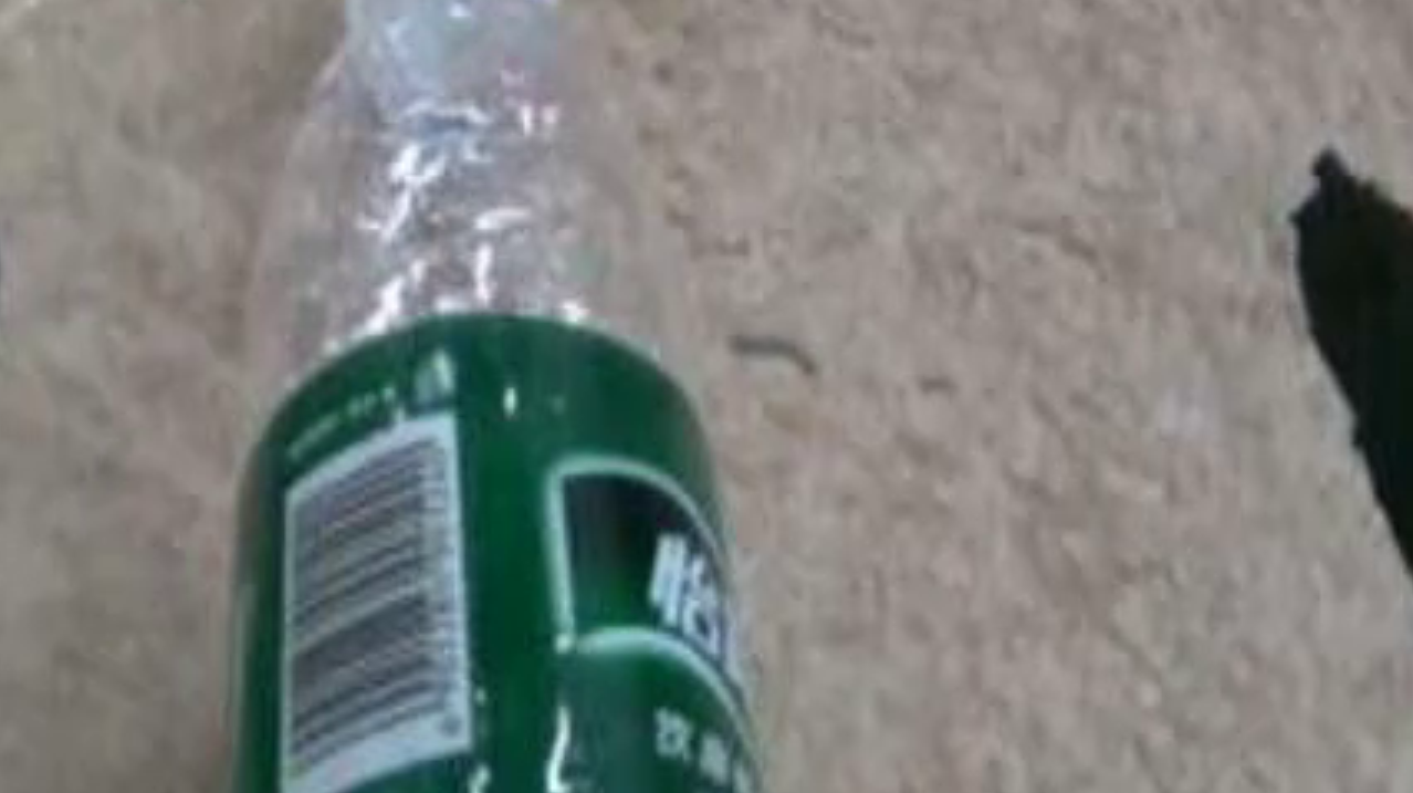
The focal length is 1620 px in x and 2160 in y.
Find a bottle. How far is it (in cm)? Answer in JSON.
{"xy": [489, 658], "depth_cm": 16.3}
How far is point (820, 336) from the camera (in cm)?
26.8
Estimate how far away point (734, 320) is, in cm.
26.6
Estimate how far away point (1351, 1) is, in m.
0.33
